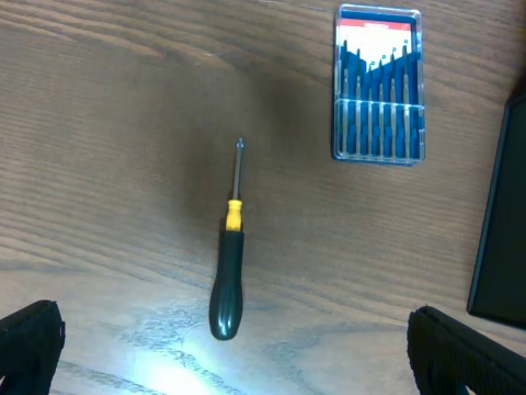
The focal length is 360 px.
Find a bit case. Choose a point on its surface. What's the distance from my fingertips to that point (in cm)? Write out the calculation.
Where the fingertips would meet: pixel (233, 324), depth: about 9.5 cm
Bit case: pixel (379, 76), depth: about 29.3 cm
Ahead = object depth - fingertip depth = 29.3 - 9.5 = 19.8 cm
Right of the fingertips: about 11.9 cm
Down from the fingertips: about -13.4 cm
Total distance = sqrt(ahead^2 + right^2 + down^2) = sqrt(19.8^2 + 11.9^2 + (-13.4)^2) = 26.7 cm
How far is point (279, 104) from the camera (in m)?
0.29
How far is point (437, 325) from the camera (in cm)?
8.2
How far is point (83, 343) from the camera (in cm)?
25.9
